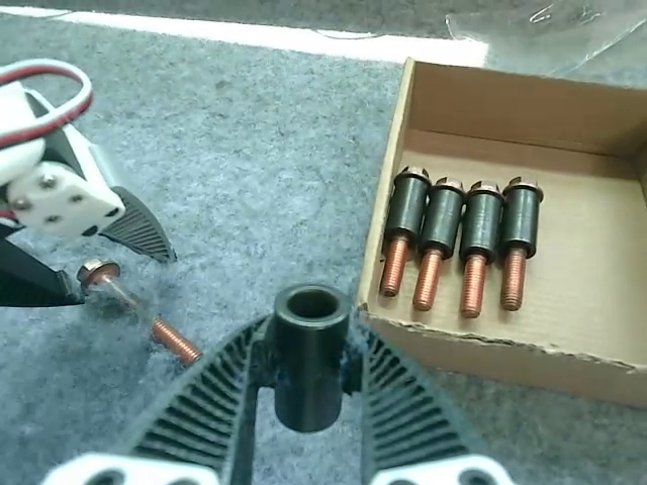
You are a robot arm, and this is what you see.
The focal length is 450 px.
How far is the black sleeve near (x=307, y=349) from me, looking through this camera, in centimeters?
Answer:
11.0 cm.
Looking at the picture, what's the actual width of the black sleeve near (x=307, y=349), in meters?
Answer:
0.017 m.
